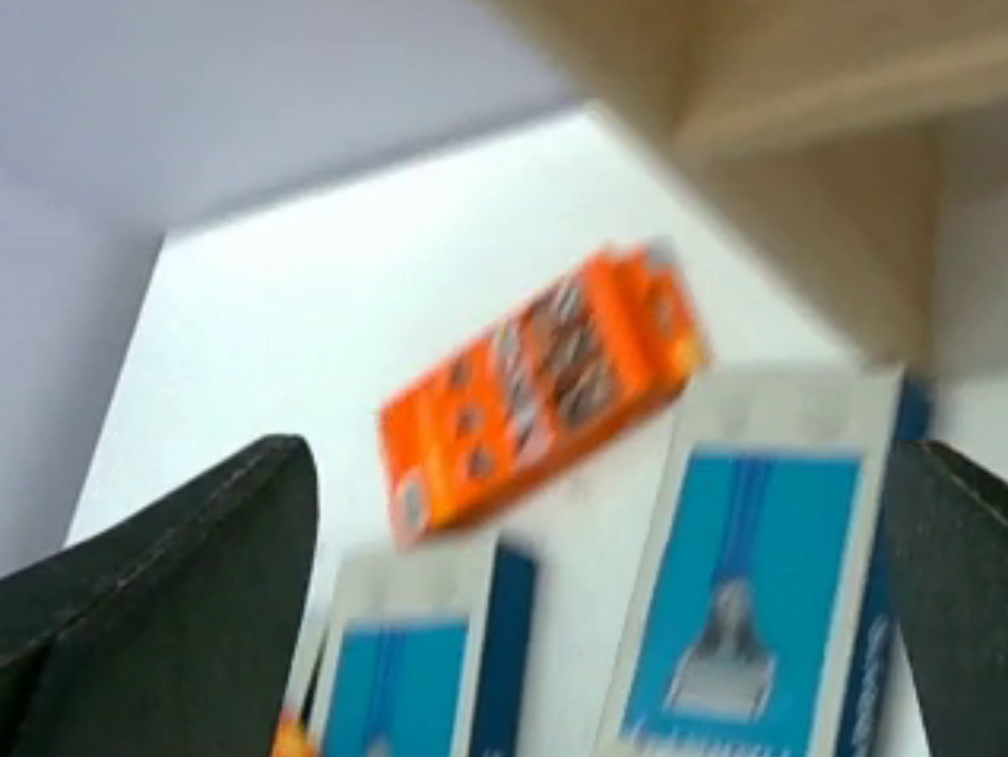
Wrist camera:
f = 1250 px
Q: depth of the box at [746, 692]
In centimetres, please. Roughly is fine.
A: 51 cm
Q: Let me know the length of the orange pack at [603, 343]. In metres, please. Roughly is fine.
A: 0.20 m
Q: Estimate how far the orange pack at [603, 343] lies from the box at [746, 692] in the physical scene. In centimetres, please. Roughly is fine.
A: 21 cm
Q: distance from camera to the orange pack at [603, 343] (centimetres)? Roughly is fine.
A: 66 cm
